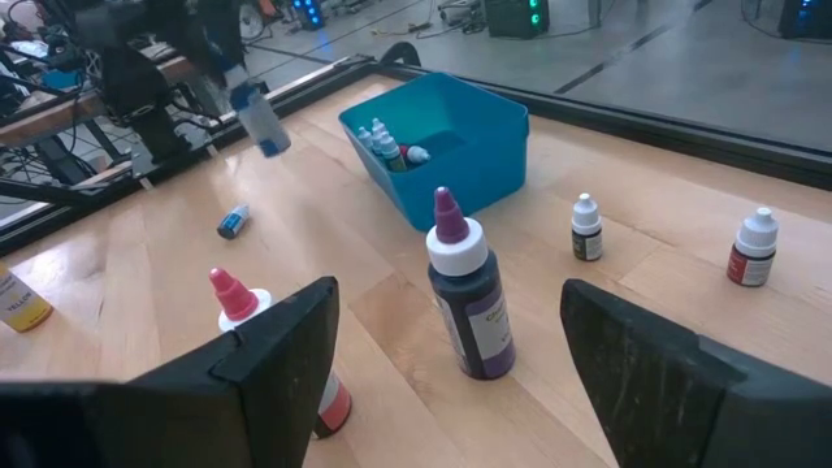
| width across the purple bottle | 3 cm. |
